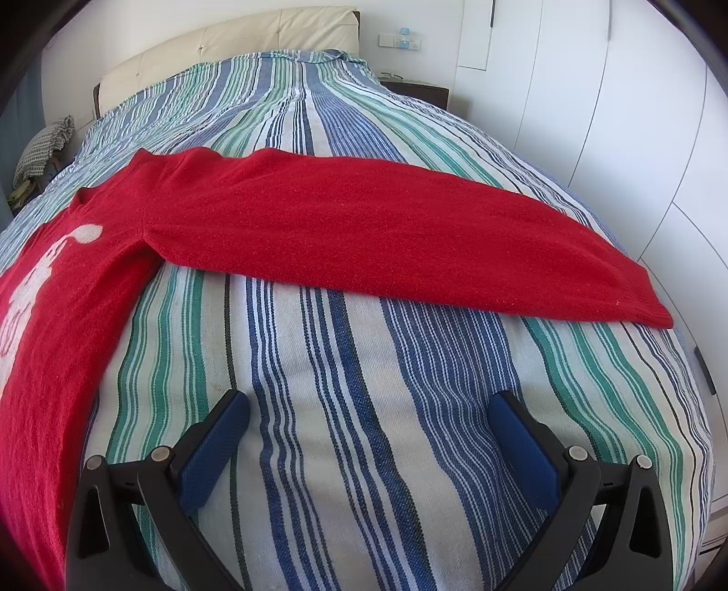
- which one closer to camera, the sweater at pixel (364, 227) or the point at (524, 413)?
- The point at (524, 413)
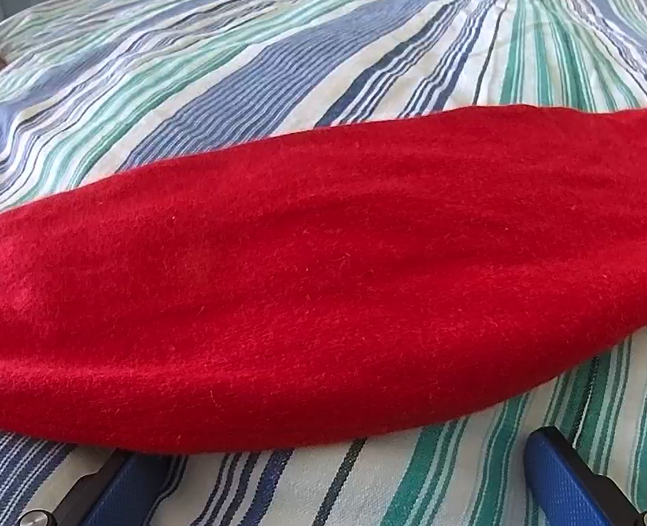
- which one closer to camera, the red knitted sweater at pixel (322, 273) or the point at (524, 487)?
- The point at (524, 487)
